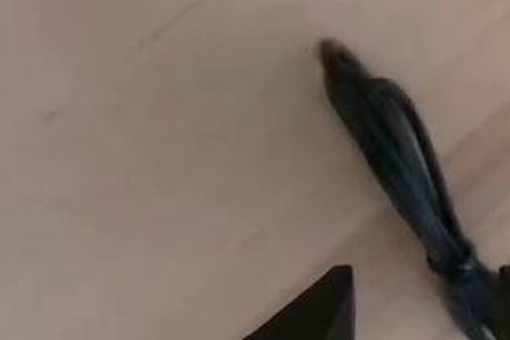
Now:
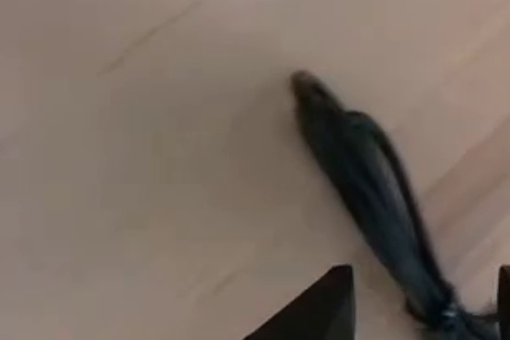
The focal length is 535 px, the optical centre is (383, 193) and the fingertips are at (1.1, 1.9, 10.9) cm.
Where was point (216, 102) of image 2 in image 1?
[248, 69]
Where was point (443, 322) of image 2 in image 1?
[460, 275]
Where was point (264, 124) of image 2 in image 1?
[291, 88]
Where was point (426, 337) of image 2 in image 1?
[446, 291]
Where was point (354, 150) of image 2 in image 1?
[379, 115]
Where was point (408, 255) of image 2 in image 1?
[431, 212]
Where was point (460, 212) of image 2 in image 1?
[483, 171]
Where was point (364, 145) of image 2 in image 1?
[388, 111]
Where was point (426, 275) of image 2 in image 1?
[447, 234]
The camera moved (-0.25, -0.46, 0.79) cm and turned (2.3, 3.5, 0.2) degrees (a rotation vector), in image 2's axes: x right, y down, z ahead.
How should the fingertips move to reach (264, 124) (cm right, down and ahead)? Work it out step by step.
In image 1: (291, 88)
Lens distortion: small
Corrected for the turn = (291, 88) rotated by (-2.3, -3.5, -0.2) degrees = (257, 109)
Parallax in y = 109 − 124 = -15 px
Pixels from centre = 109 − 193 = -84 px
Depth = (focal length × move down − pixels from centre × move ahead) / parallax = (535 × (-0.46) − (-84) × 0.79) / (-15) = (-246.1 − (-66.36)) / (-15) = -179.74 / (-15) = 12.0 cm
Right of the camera = (x − centre x) × depth / focal length = (264 − 383) × 12.0 / 535 = -2.7 cm
Down from the camera = (y − centre y) × depth / focal length = (124 − 193) × 12.0 / 535 = -1.5 cm
Offset = (right, down, depth) − fingertips = (-2.7, -1.5, 12.0) − (1.1, 1.9, 10.9) = (-3.8, -3.4, 1.1) cm
Between the fingers? no
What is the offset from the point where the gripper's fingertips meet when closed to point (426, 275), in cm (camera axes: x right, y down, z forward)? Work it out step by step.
In image 1: (447, 234)
Lens distortion: small
Corrected for the turn = (447, 234) rotated by (-2.3, -3.5, -0.2) degrees = (414, 255)
Parallax in y = 255 − 275 = -20 px
Pixels from centre = 255 − 193 = 62 px
Depth = (focal length × move down − pixels from centre × move ahead) / parallax = (535 × (-0.46) − 62 × 0.79) / (-20) = (-246.1 − 48.98) / (-20) = -295.08 / (-20) = 14.8 cm
Right of the camera = (x − centre x) × depth / focal length = (426 − 383) × 14.8 / 535 = 1.2 cm
Down from the camera = (y − centre y) × depth / focal length = (275 − 193) × 14.8 / 535 = 2.3 cm
Offset = (right, down, depth) − fingertips = (1.2, 2.3, 14.8) − (1.1, 1.9, 10.9) = (0.1, 0.4, 3.9) cm
Between the fingers? no
